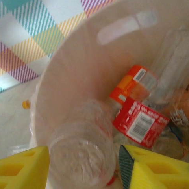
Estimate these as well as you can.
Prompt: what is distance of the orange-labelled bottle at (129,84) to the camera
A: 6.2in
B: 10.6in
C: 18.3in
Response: B

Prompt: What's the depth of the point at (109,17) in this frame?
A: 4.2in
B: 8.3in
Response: B

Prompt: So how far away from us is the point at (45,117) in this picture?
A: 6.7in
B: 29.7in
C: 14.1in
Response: A

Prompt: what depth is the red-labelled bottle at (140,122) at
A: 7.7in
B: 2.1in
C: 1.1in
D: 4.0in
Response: A

